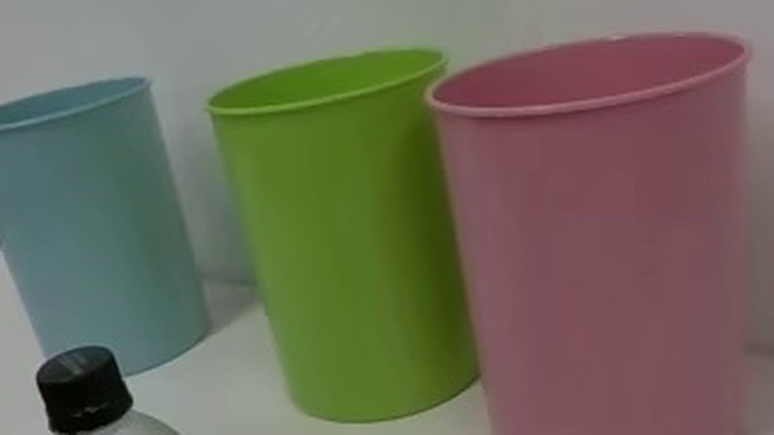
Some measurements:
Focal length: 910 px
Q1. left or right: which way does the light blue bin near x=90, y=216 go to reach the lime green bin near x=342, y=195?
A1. right

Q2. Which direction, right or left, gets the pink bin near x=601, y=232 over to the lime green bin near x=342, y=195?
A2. left

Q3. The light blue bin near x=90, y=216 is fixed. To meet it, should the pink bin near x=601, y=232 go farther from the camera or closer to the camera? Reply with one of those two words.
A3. farther

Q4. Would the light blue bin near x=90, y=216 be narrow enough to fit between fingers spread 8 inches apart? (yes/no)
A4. yes

